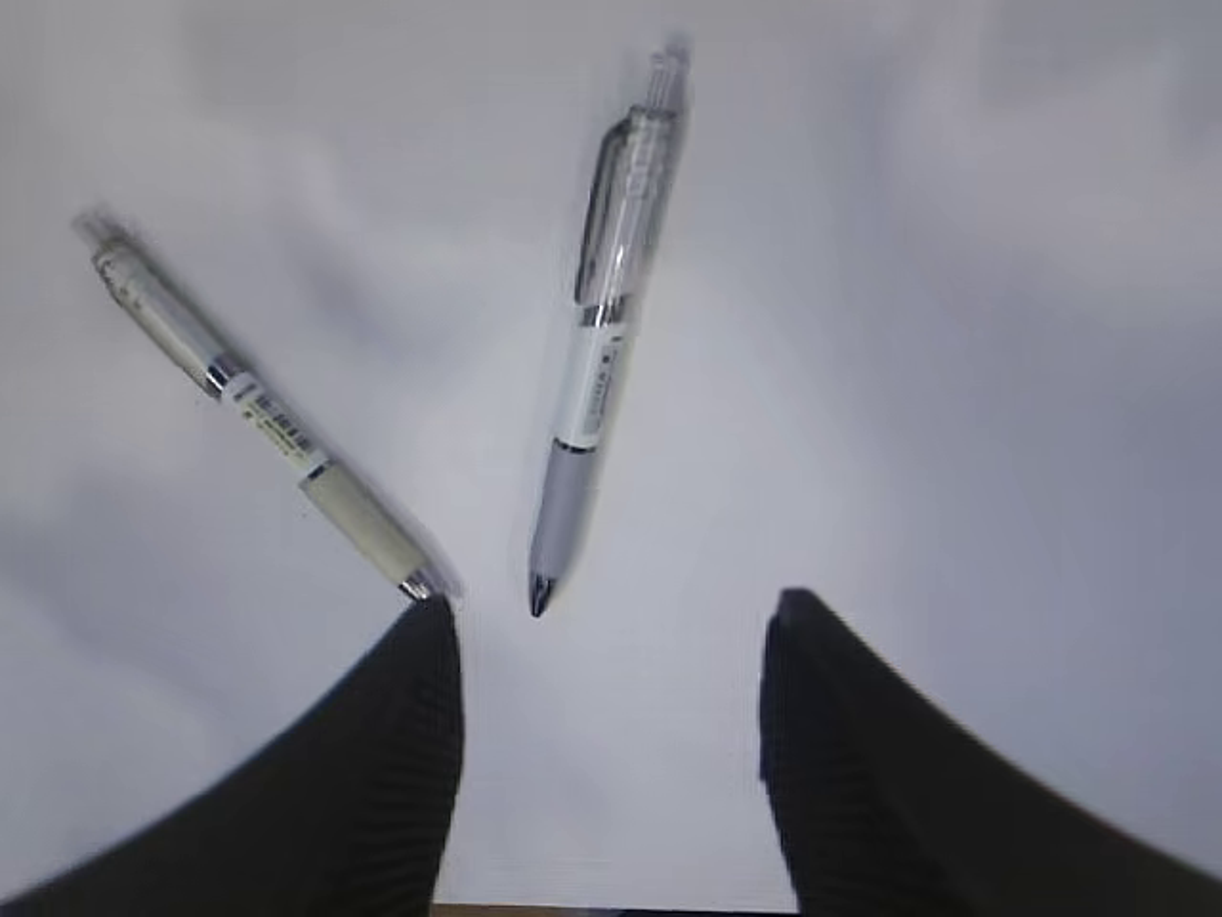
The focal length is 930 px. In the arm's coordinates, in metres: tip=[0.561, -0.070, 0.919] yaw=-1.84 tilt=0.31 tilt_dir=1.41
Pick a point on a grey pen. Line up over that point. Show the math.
Grey pen: at (600, 371)
Where the gripper would land: (748, 315)
Offset right in the picture ≈ -0.034 m
Offset up in the picture ≈ -0.015 m
Picture right, in the arm's axes = (cos(yaw), sin(yaw)) = (cos(-1.84), sin(-1.84)) = (-0.266, -0.964)
Picture up, in the arm's axes = (-sin(yaw), cos(yaw)) = (0.964, -0.266)
Move = offset right × picture right + offset up × picture up = -0.034 × (-0.266, -0.964) + (-0.015) × (0.964, -0.266) = (-0.005, 0.037) m
Target = tip + move = (0.561, -0.070) + (-0.005, 0.037) = (0.556, -0.033) m
Length of the move = √((-0.005)² + 0.037²) = 0.037 m
Already lined up (within 0.02 m)? 0.037 ≥ 0.02, so no
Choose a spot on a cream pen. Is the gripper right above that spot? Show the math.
Cream pen: at (260, 419)
Where the gripper would land: (748, 315)
Offset right in the picture ≈ -0.130 m
Offset up in the picture ≈ -0.040 m
Picture right, in the arm's axes = (cos(yaw), sin(yaw)) = (cos(-1.84), sin(-1.84)) = (-0.266, -0.964)
Picture up, in the arm's axes = (-sin(yaw), cos(yaw)) = (0.964, -0.266)
Move = offset right × picture right + offset up × picture up = -0.130 × (-0.266, -0.964) + (-0.040) × (0.964, -0.266) = (-0.004, 0.136) m
Target = tip + move = (0.561, -0.070) + (-0.004, 0.136) = (0.557, 0.066) m
Length of the move = √((-0.004)² + 0.136²) = 0.136 m
Lined up (within 0.02 m)? 0.136 ≥ 0.02, so no
